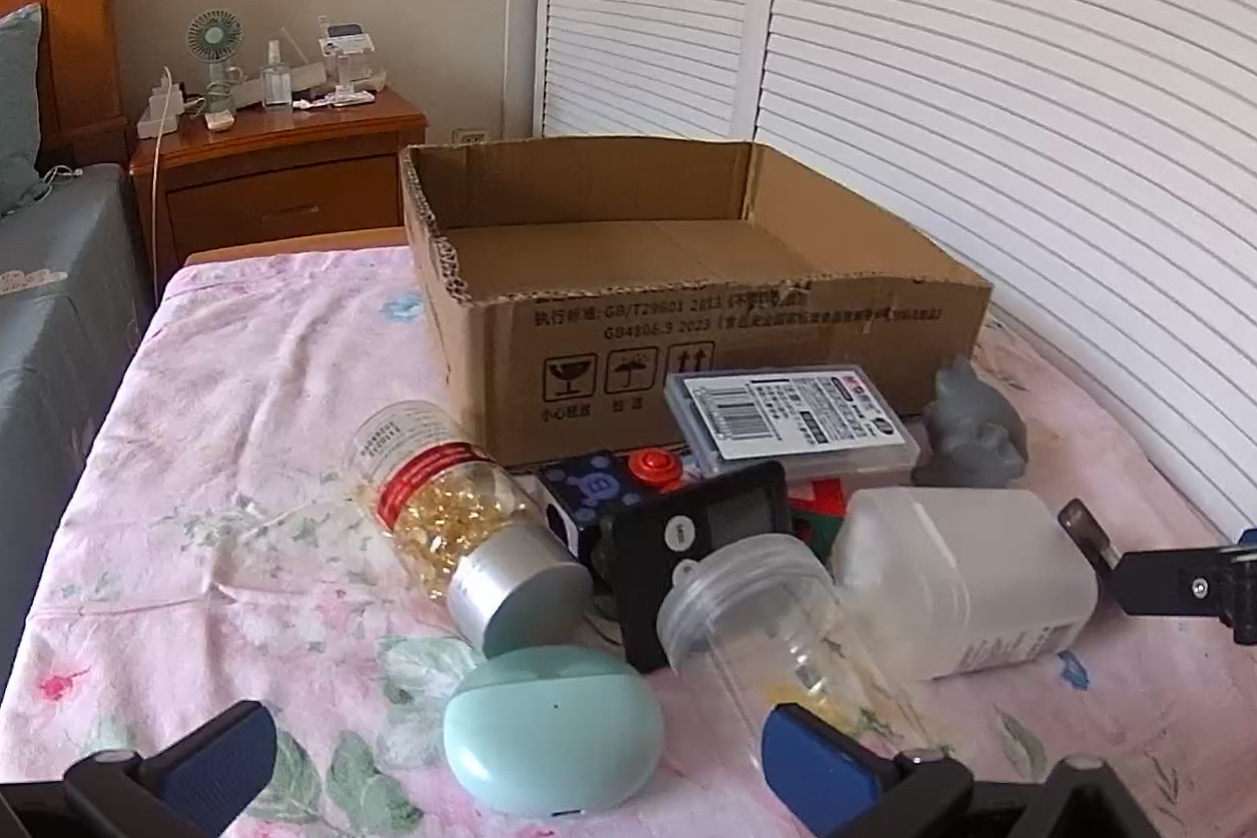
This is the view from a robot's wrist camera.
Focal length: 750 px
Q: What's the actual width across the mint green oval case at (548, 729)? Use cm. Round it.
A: 6 cm.
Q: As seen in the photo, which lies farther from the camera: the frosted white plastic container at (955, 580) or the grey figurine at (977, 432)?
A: The grey figurine.
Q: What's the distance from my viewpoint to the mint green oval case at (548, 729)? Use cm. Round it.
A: 19 cm.
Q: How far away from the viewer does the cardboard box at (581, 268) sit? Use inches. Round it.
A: 16 in.
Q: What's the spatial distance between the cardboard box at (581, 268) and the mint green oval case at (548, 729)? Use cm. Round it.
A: 30 cm.
